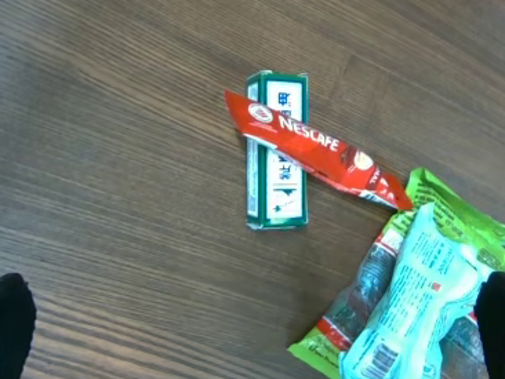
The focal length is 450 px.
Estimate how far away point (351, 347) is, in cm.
26.8
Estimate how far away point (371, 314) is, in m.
0.28
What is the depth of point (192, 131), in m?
0.28
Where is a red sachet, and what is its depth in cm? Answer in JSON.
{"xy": [329, 157], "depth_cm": 28.3}
